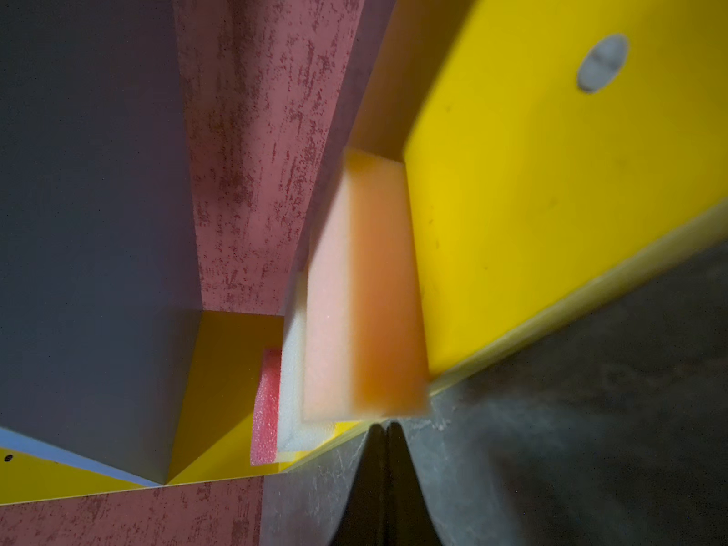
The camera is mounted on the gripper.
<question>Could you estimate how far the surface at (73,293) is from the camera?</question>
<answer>130 mm</answer>
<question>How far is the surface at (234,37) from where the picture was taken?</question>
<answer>354 mm</answer>
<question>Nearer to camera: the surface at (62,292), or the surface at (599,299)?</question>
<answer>the surface at (599,299)</answer>
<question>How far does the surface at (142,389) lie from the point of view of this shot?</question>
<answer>230 mm</answer>
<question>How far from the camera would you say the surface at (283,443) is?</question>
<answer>213 mm</answer>
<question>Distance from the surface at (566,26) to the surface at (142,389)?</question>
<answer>291 mm</answer>
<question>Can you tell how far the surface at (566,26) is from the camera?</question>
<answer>66 mm</answer>
